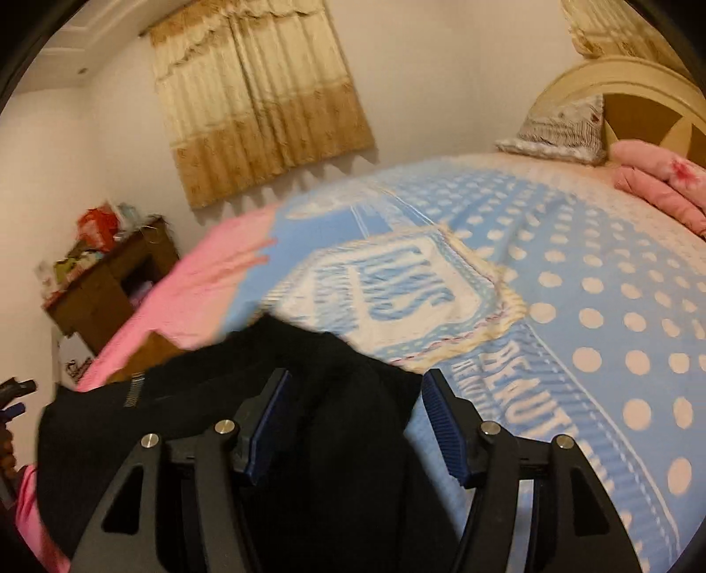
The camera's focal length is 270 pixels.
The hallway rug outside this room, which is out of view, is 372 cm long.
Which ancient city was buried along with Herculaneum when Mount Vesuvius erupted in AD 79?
The city of Pompeii was buried in that eruption.

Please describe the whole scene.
This is a bedroom with a large bed covered by a blue, pink and cream sheet with white polka dots and lettering. A black garment lies on the bed near the gripper, and a wooden desk with clutter on top stands in the corner. The walls are pale, and there are pillows or bedding by the curved headboard.

So how far away from us is pixel (433, 481) in this picture (mm)? Reply in plain English.
It's about 135 mm away.

Tell me by how much the black garment located at (309, 441) is farther from the camera than pixel (402, 492). (in mm) Reply in plain English.
Around 25 mm deeper.

Estimate how far from the lens pixel (453, 109) is. (in mm) Reply in plain English.
It's 1564 mm away.

Distance, pixel (433, 481) to the black garment located at (309, 441) (mm)? Reply in plain English.
I get 81 mm.

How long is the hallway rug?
The hallway rug is 372 cm long.

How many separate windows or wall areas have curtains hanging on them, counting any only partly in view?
There are two, one on the back wall and one partly in view at the top right.

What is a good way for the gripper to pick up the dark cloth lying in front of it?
Pinch a raised fold gently, then lift slowly.

